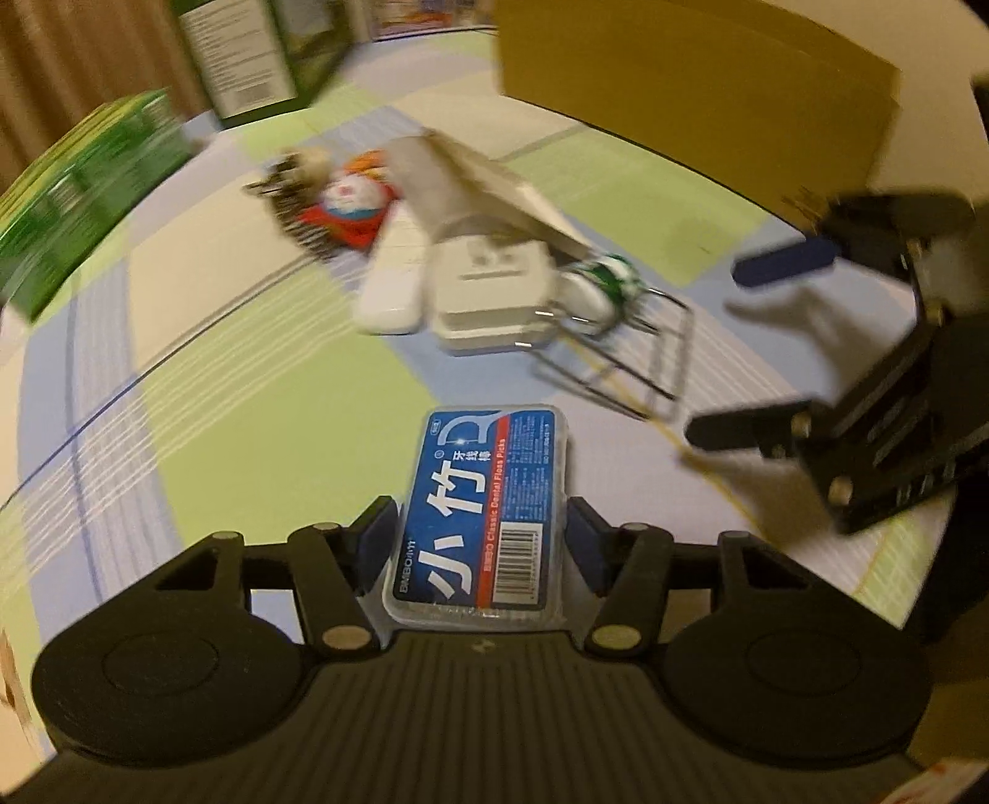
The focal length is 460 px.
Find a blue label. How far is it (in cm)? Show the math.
Position in the image: (479, 523)
Edge pixels: (410, 499), (552, 512)
Size in the image = √((552 - 410)² + (512 - 499)²) = 143 px
Physical size ≈ 4.6 cm
Depth = focal length × physical size / size in the image = 460 × 4.6 / 143 = 14.8 cm
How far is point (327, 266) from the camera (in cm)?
27.1
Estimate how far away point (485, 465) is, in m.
0.153
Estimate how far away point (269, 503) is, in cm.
19.3
